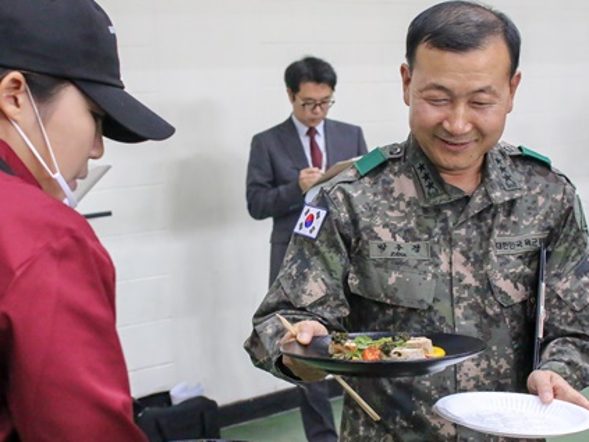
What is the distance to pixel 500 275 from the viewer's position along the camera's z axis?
195cm

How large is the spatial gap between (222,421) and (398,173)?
3.37 m

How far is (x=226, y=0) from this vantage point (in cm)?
500

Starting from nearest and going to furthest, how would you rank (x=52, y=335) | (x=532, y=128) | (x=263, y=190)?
(x=52, y=335) → (x=263, y=190) → (x=532, y=128)

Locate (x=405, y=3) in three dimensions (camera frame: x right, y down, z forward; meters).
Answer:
(0.61, -1.19, 5.79)

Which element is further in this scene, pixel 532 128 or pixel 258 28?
pixel 532 128

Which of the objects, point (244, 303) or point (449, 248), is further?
point (244, 303)

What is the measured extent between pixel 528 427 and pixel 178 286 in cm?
341

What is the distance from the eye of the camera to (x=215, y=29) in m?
4.97

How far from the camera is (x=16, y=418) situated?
116 centimetres

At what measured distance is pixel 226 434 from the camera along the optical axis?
16.7 ft

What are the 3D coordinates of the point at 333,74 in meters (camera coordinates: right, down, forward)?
(0.18, -0.66, 4.75)

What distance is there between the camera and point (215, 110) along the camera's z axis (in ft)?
16.4

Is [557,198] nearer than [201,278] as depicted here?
Yes

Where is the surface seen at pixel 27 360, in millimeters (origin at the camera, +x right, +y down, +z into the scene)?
(-293, 153, 1137)

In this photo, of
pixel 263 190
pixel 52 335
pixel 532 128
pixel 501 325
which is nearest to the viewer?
pixel 52 335

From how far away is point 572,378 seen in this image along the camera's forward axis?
6.16 ft

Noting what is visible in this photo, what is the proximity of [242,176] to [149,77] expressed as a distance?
0.71m

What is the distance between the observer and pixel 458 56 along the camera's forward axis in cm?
188

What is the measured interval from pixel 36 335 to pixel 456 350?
3.01ft

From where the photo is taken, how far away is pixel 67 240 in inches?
46.3

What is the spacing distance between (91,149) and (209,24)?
3676 millimetres

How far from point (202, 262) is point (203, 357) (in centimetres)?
47
